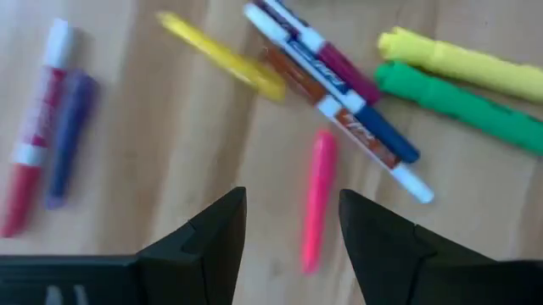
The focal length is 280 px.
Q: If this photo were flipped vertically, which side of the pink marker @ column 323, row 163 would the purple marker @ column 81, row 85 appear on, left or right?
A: left
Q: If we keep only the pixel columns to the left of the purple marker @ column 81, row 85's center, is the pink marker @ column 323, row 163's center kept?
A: no
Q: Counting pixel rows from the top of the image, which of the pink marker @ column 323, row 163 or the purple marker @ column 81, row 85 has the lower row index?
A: the purple marker
